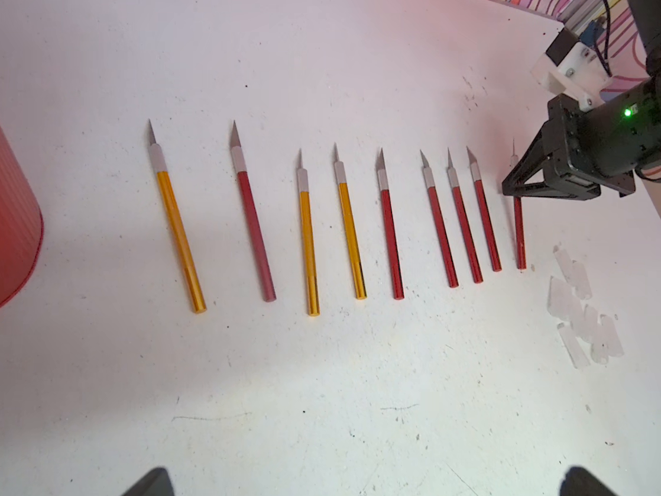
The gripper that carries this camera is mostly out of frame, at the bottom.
Quick one: is the caps at [586, 312] leftward of the tool tip? True or false? false
Quick one: is the end knife at [519, 238] leftward of the tool tip? True or false? false
Along the gripper's pointing direction, how far is the fingertip plane from the end knife at [519, 238]? Round it. about 32 cm
Determine the axial distance between the fingertips and the caps at [586, 312]. Round it. about 30 cm
